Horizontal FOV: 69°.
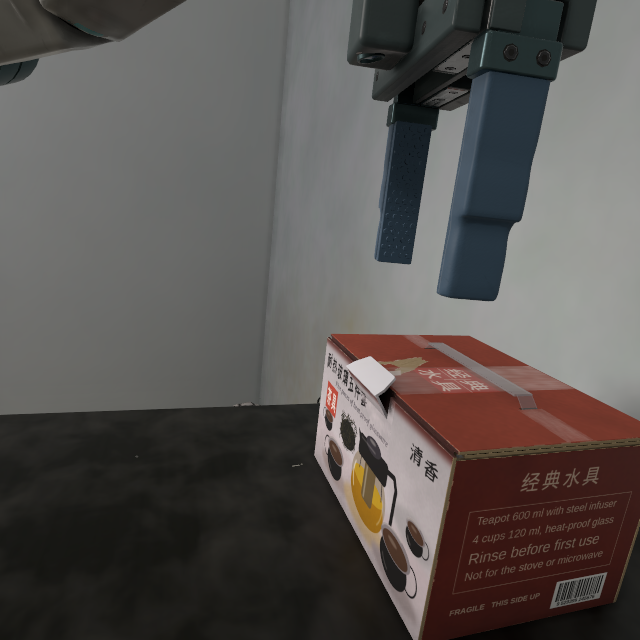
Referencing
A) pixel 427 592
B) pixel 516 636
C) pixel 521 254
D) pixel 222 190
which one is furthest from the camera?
pixel 222 190

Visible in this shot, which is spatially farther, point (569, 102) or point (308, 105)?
point (308, 105)

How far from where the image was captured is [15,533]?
317mm

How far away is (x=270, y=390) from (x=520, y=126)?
6.315 ft

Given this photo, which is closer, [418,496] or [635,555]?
[418,496]

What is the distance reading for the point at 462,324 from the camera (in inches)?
28.25

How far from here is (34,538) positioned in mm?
315

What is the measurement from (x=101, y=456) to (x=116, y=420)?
0.069m

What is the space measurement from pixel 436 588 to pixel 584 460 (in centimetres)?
11.1

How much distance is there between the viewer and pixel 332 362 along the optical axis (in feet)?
1.346

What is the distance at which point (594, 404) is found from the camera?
0.320 metres

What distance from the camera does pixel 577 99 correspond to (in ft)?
1.716

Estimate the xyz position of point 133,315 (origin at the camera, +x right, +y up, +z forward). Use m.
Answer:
(-0.792, 0.019, 1.973)

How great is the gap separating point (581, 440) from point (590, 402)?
7.3 cm

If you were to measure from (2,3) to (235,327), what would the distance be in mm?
1880

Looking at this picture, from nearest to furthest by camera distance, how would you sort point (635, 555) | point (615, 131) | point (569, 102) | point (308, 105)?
1. point (635, 555)
2. point (615, 131)
3. point (569, 102)
4. point (308, 105)

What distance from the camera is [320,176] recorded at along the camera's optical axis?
55.61 inches

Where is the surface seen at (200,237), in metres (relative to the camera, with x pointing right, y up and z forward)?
(-0.507, 0.350, 1.970)

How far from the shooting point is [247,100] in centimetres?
188.3

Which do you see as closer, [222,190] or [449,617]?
[449,617]

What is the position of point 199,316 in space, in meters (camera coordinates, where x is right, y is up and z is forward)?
(-0.534, 0.016, 2.058)

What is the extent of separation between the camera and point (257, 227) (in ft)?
6.660

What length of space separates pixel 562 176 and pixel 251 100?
1629 millimetres
